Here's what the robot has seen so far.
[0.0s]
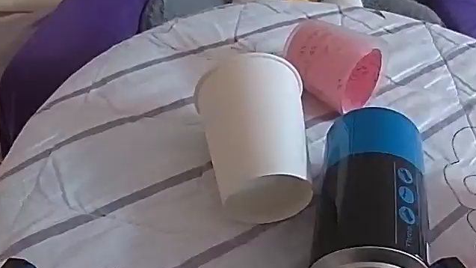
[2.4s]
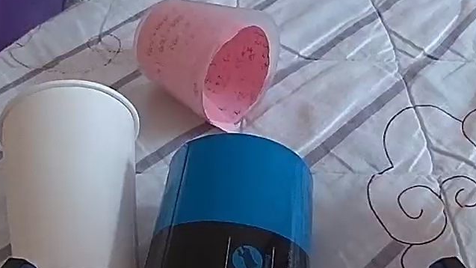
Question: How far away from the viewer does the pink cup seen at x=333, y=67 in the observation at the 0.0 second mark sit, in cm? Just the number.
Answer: 33

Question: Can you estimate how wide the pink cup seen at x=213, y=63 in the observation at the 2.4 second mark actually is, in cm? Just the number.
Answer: 8

